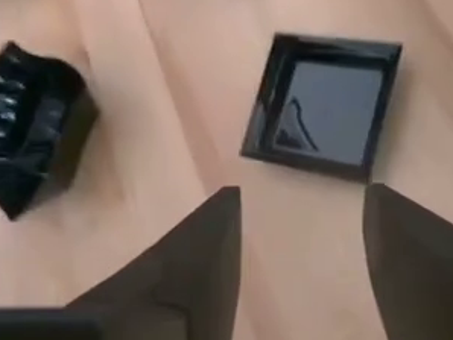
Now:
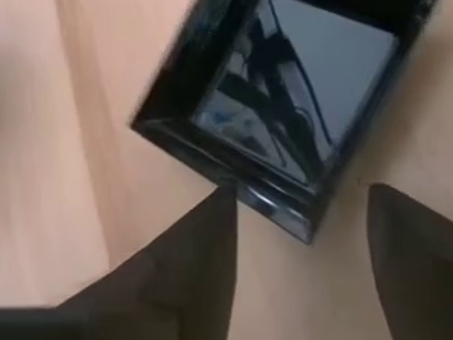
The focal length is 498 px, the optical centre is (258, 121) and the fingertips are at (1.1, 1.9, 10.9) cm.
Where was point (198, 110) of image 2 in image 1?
[273, 138]
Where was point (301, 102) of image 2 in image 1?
[330, 129]
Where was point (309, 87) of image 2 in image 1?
[333, 119]
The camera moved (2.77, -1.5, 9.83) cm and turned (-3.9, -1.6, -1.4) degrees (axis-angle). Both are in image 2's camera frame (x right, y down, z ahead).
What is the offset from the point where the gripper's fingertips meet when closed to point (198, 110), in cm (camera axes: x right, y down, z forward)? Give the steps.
Same point in image 1: (273, 138)
Lens distortion: small
Without the rotation = (273, 138) rotated by (3.9, 1.6, 1.4) degrees = (287, 105)
Shift in x = 287 − 198 = 89 px
Pixels from centre = 287 − 258 = 29 px
Depth = (focal length × move right − pixels from centre × move ahead) ÷ shift = (498 × 2.77 − 29 × 9.83) ÷ 89 = (1379.46 − 285.07) ÷ 89 = 1094.39 ÷ 89 = 12.3 cm
Right of the camera = (x − centre x) × depth ÷ focal length = (198 − 258) × 12.3 ÷ 498 = -1.5 cm
Down from the camera = (y − centre y) × depth ÷ focal length = (110 − 121) × 12.3 ÷ 498 = -0.3 cm
From the fingertips = (right, down, depth) − fingertips = (-1.5, -0.3, 12.3) − (1.1, 1.9, 10.9) = (-2.6, -2.2, 1.4) cm
Would closing now pinch that exact spot? no
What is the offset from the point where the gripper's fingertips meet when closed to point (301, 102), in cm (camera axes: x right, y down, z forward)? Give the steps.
Same point in image 1: (330, 129)
Lens distortion: small
Without the rotation = (330, 129) rotated by (3.9, 1.6, 1.4) degrees = (345, 97)
Shift in x = 345 − 301 = 44 px
Pixels from centre = 345 − 258 = 87 px
Depth = (focal length × move right − pixels from centre × move ahead) ÷ shift = (498 × 2.77 − 87 × 9.83) ÷ 44 = (1379.46 − 855.21) ÷ 44 = 524.25 ÷ 44 = 11.9 cm
Right of the camera = (x − centre x) × depth ÷ focal length = (301 − 258) × 11.9 ÷ 498 = 1.0 cm
Down from the camera = (y − centre y) × depth ÷ focal length = (102 − 121) × 11.9 ÷ 498 = -0.5 cm
From the fingertips = (right, down, depth) − fingertips = (1.0, -0.5, 11.9) − (1.1, 1.9, 10.9) = (-0.1, -2.4, 1.0) cm
Would closing now pinch that exact spot? no
